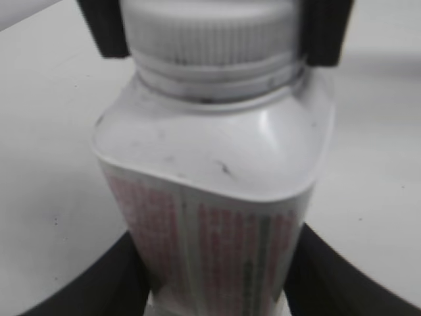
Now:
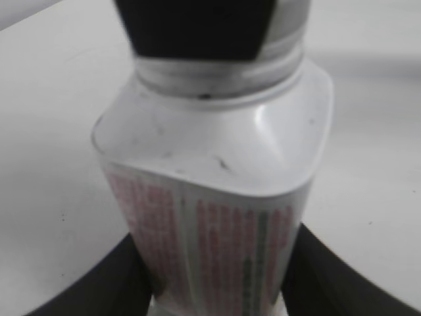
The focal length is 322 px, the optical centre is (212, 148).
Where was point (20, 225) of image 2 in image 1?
[12, 231]
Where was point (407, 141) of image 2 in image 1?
[395, 137]
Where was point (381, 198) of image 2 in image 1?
[370, 194]
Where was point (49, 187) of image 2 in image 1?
[40, 192]
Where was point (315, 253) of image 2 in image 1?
on the gripper
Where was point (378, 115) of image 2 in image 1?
[366, 112]
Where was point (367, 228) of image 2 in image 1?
[356, 223]
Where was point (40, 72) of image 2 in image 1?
[29, 77]
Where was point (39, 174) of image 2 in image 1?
[30, 179]
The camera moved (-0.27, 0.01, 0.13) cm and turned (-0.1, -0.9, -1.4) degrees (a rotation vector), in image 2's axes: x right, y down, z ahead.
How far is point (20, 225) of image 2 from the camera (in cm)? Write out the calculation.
Match in image 1: (12, 231)
Lens distortion: small
Corrected for the turn = (12, 231) rotated by (0.1, 0.9, 1.4) degrees = (17, 225)
Shift in x = 17 − 20 = -3 px, too small to triangulate
Depth by eye ≈ 17.7 cm
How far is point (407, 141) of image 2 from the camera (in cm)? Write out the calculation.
Match in image 1: (395, 137)
Lens distortion: small
Corrected for the turn = (395, 137) rotated by (0.1, 0.9, 1.4) degrees = (402, 141)
Shift in x = 402 − 407 = -5 px, too small to triangulate
Depth by eye ≈ 22.1 cm
